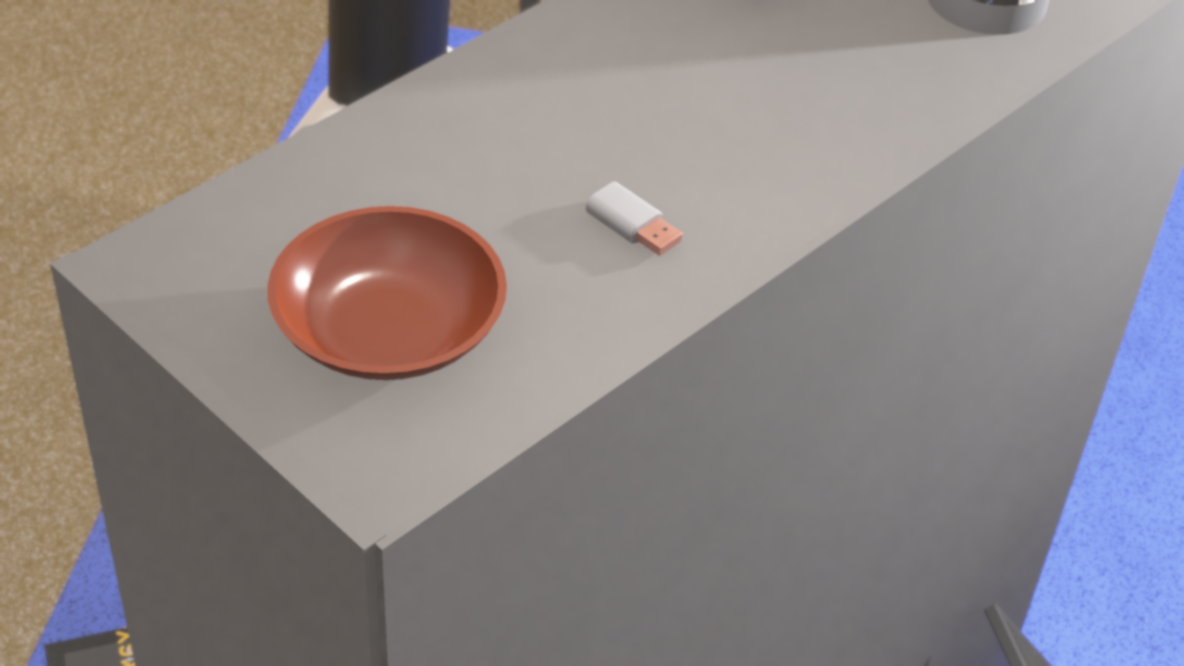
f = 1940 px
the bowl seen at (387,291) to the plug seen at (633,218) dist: 9.6 cm
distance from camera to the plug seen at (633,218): 71.6 cm
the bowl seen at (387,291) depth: 69.0 cm
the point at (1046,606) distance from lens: 132.7 cm
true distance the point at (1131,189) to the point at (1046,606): 46.7 cm
